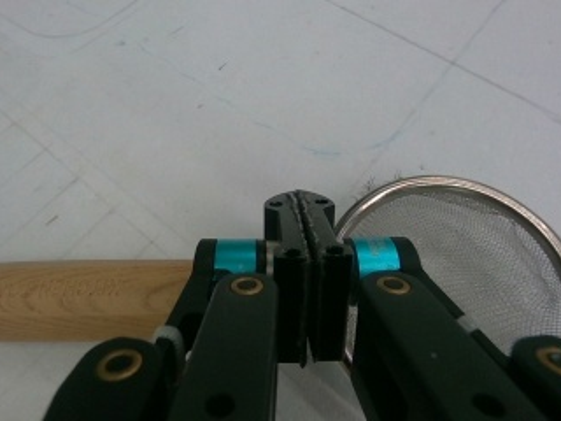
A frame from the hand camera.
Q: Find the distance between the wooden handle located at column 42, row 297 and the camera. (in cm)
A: It's about 9.6 centimetres away.
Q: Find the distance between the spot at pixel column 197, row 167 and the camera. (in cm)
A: It's about 13.7 centimetres away.
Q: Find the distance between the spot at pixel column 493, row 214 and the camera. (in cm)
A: It's about 11.7 centimetres away.
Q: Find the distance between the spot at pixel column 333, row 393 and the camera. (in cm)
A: It's about 10.7 centimetres away.
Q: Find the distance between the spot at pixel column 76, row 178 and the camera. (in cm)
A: It's about 13.3 centimetres away.
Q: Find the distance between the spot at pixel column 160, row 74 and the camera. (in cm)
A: It's about 15.5 centimetres away.
